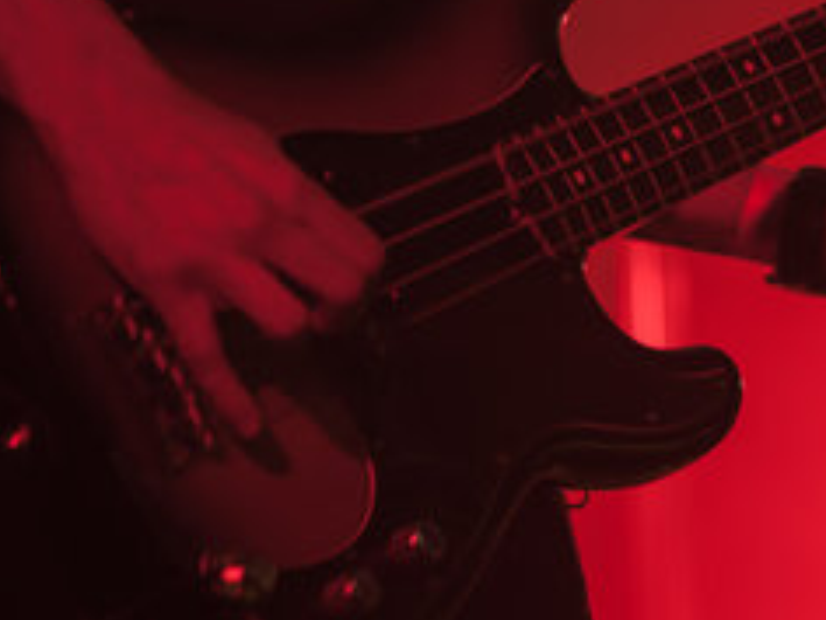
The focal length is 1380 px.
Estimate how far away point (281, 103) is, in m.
0.613
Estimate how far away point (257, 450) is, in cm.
55.6
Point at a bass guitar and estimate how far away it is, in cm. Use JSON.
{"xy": [537, 204], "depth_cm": 65.3}
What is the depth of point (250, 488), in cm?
54.9
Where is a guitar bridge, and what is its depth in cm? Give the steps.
Pixel: (159, 380)
Edge pixels: (113, 295), (201, 457)
Size in the image = sqrt((201 - 113)^2 + (457 - 295)^2) = 184 px
Physical size: about 7.2 cm
Depth = focal length * physical size / size in the image = 1380 * 7.2 / 184 = 54.0 cm
